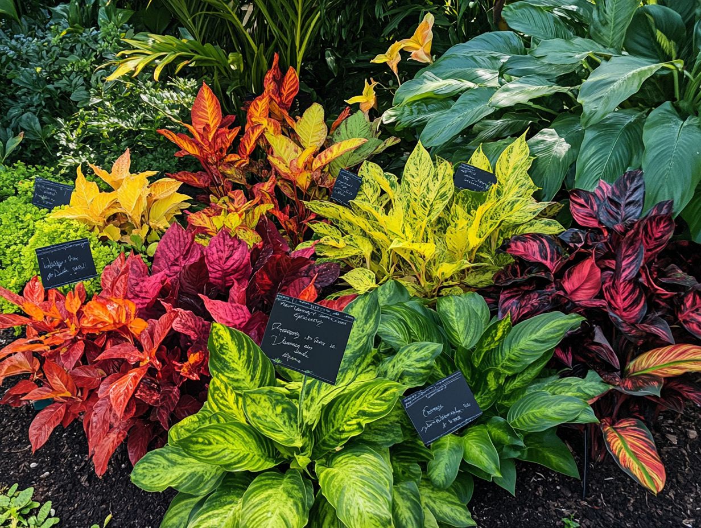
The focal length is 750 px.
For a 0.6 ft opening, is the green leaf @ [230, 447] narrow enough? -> yes
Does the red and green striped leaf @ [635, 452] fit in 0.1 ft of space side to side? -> no
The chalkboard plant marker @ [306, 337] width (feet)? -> around 0.4 ft
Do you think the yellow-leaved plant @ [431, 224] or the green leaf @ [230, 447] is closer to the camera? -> the green leaf
